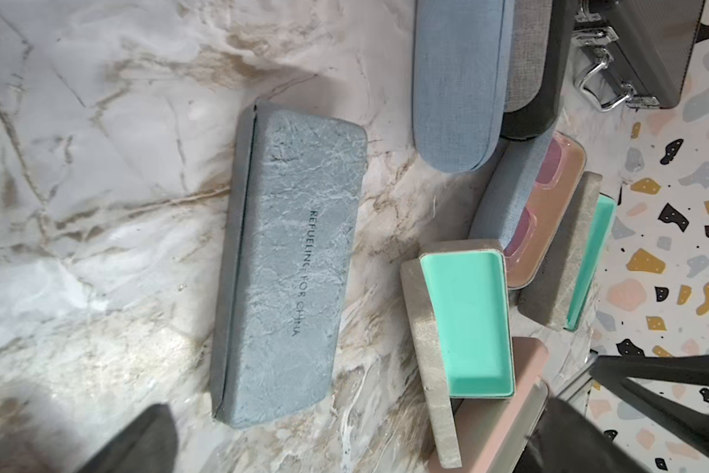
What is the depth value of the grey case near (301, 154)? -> It's about 19.6 cm away.
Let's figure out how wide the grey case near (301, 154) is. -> About 6.8 cm, judging by the image.
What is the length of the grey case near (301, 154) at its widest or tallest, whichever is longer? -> It measures roughly 15.4 cm.
